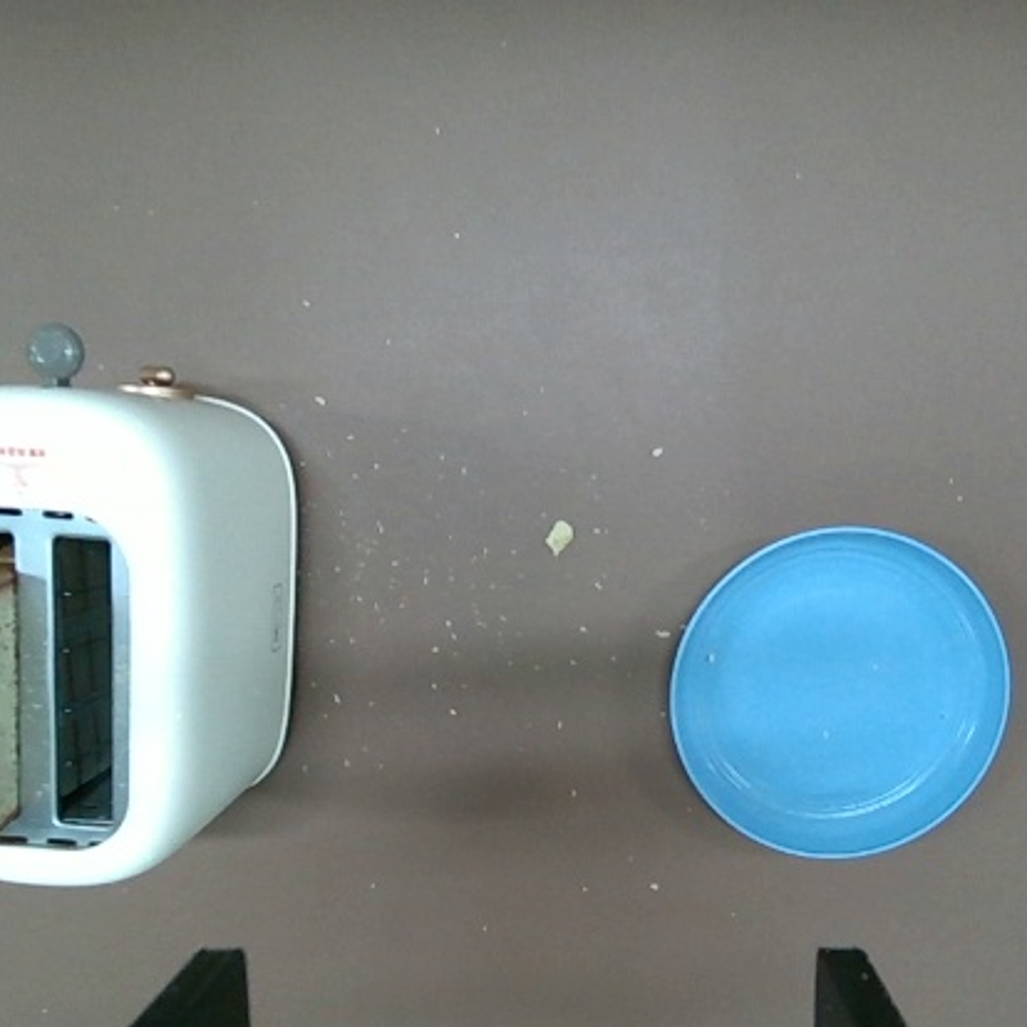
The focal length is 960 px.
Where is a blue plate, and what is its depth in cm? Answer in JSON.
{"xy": [842, 690], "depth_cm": 57.5}
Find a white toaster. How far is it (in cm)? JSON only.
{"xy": [192, 596], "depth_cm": 42.1}
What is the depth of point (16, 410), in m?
0.396
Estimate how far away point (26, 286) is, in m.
0.541
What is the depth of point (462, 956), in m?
0.606
